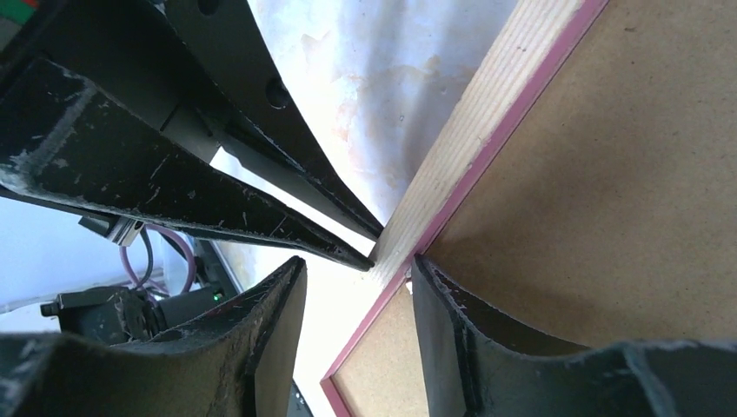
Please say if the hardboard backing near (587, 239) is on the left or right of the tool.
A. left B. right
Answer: B
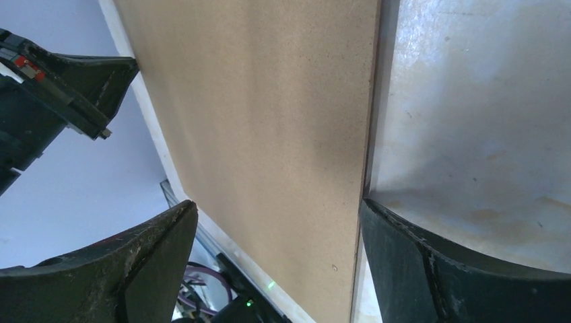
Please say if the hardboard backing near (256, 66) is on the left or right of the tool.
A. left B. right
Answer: A
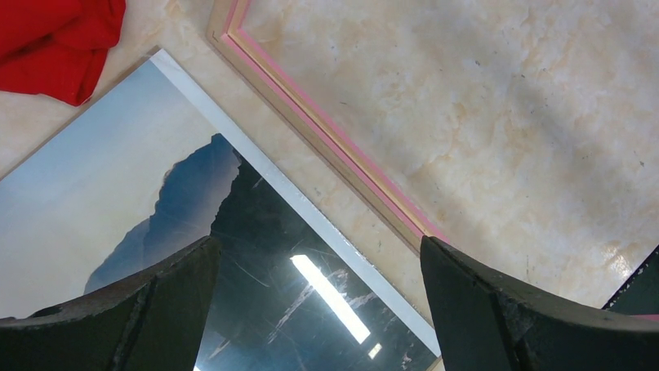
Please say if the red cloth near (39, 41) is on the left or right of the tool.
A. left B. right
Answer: A
